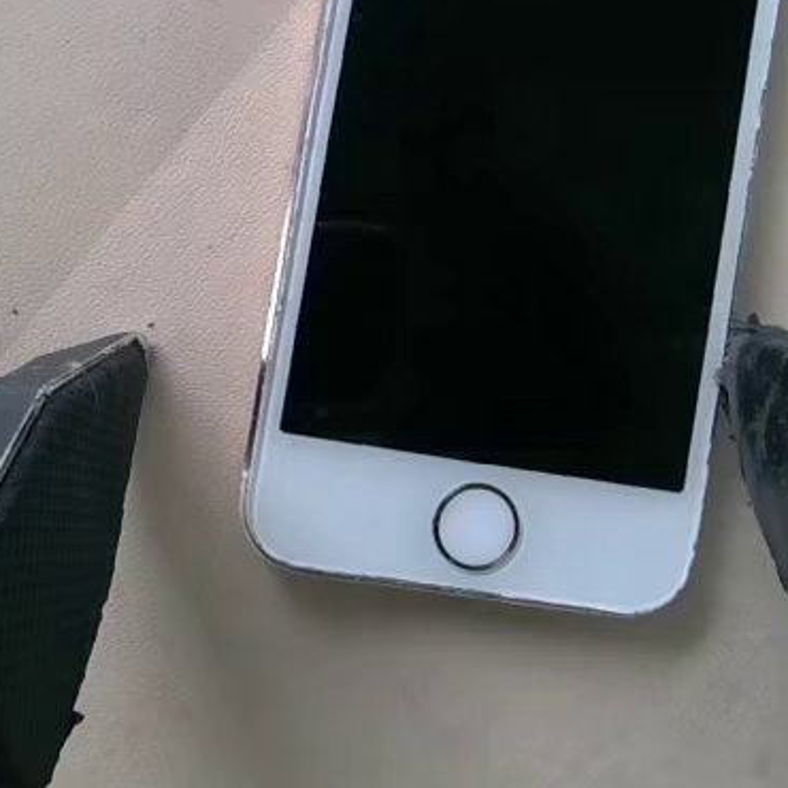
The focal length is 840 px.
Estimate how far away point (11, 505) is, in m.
0.064
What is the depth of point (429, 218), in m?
0.100
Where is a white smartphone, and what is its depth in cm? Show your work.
Pixel: (501, 299)
Opposite edges: (303, 139), (743, 206)
Size in pixels = sqrt((743 - 303)^2 + (206 - 139)^2) = 445 px
Real size: about 5.4 cm
Distance from the camera = focal length * real size / size in pixels = 840 * 5.4 / 445 = 10.2 cm
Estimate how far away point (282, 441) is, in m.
0.098
